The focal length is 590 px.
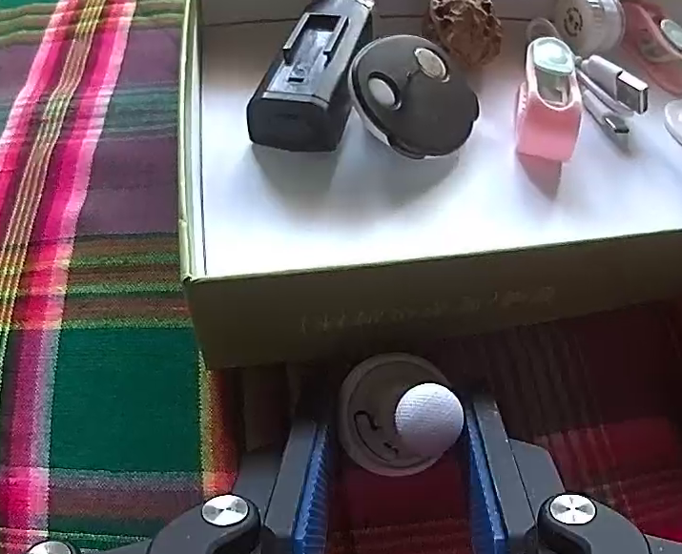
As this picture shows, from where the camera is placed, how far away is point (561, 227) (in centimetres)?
16.5

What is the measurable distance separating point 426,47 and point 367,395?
11.5 centimetres

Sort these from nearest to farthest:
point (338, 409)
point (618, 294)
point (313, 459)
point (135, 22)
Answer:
point (313, 459) < point (338, 409) < point (618, 294) < point (135, 22)

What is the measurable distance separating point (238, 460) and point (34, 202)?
0.099 meters

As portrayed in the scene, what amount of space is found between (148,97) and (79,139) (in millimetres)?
29

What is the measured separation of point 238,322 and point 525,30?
18.4 cm

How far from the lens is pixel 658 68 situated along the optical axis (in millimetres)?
214

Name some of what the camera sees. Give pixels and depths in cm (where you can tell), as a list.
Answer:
- pink clip (549, 106): 16.9 cm
- black round lid (414, 96): 16.6 cm
- shallow green-and-white box (385, 306): 12.0 cm
- black case (304, 72): 16.4 cm
- USB cable (614, 92)
- brown walnut (464, 27): 18.5 cm

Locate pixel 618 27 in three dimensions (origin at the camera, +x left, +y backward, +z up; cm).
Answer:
(-11.0, -20.2, 10.0)

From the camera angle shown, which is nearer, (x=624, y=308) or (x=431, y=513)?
(x=431, y=513)

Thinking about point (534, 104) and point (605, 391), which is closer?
point (605, 391)

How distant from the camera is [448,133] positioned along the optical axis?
16.9cm

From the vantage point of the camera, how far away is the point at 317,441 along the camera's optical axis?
10.2 centimetres

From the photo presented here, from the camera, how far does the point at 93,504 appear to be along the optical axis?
115 mm

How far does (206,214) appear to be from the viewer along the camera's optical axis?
0.513ft

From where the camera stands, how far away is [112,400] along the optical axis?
12.9 centimetres

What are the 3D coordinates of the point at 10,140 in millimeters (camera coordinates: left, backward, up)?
(113, -173, 44)

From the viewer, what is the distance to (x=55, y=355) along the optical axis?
0.439 feet
